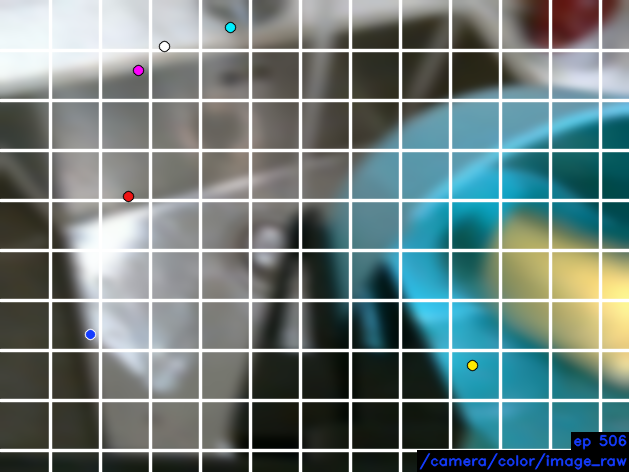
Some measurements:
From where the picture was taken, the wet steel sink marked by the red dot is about 48.7 centimeters away.
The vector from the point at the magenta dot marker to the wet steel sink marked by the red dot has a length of 17.3 centimeters.
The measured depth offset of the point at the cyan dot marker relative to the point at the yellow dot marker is 22.3 centimeters.
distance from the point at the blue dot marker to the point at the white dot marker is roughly 30.3 centimeters
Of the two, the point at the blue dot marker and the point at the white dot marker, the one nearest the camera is the point at the white dot marker.
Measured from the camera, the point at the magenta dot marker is 36.1 centimeters away.
